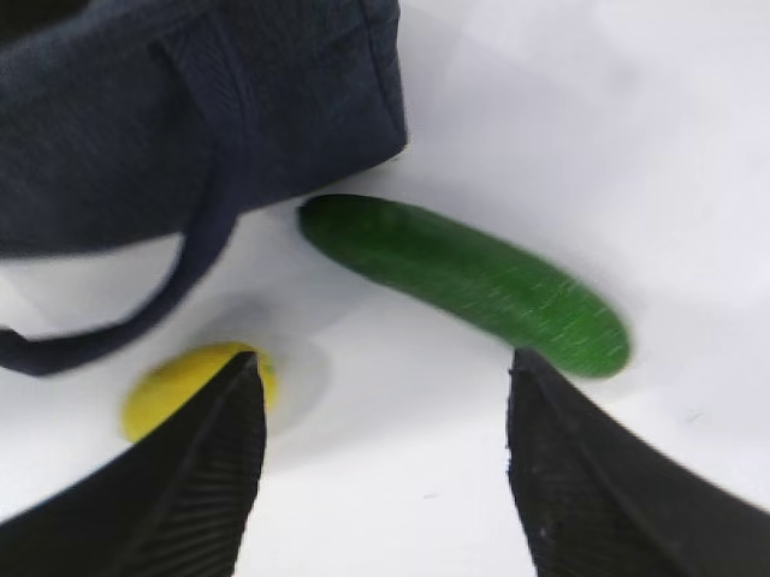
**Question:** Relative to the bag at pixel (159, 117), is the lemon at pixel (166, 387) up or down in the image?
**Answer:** Down

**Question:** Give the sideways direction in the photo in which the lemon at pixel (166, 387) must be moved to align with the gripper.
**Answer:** Right

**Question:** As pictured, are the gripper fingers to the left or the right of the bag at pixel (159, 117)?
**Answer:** Right

